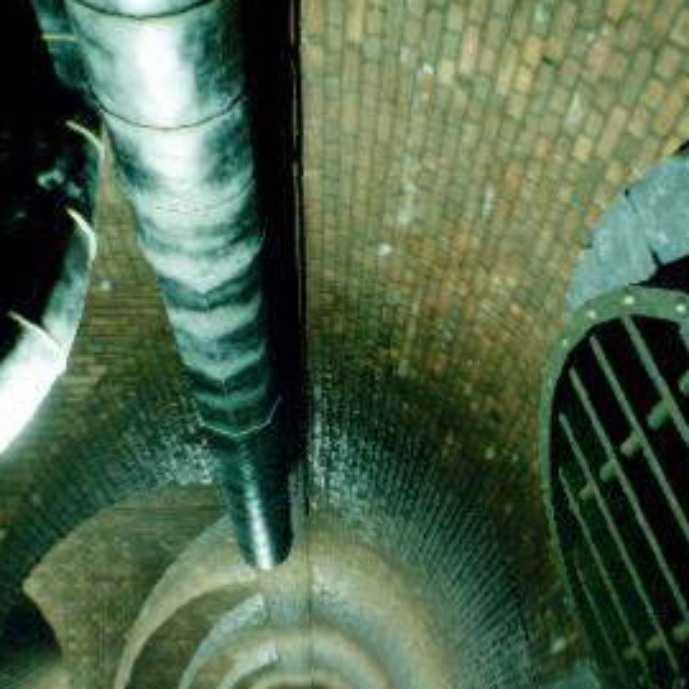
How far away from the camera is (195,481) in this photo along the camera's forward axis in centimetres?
907

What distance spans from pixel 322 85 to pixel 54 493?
15.1 ft

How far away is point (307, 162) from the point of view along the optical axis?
472 centimetres

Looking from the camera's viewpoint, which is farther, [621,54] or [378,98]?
[378,98]

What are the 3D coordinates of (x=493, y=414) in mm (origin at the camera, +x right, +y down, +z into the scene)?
(1094, 519, 5931)

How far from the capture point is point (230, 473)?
6535mm

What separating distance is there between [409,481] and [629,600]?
4.59m

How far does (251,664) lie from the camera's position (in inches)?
831

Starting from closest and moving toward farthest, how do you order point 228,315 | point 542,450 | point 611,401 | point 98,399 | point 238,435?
point 611,401, point 542,450, point 228,315, point 238,435, point 98,399

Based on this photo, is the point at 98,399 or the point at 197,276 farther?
the point at 98,399

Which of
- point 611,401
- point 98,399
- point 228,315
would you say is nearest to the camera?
point 611,401

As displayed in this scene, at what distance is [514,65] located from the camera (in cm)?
360

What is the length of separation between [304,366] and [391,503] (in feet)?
9.24

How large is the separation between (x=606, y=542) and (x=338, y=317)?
292cm

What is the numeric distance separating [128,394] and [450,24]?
14.2 feet

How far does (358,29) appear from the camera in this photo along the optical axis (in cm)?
384

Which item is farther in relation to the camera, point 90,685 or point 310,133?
point 90,685

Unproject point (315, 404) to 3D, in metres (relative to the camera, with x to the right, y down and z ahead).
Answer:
(-0.27, 0.57, 7.64)

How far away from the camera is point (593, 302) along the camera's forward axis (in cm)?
313

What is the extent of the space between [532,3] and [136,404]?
4.89m

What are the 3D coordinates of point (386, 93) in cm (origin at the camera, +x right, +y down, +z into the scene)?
(21, -126, 412)

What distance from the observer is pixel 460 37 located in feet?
12.0

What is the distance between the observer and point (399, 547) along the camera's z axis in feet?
33.4
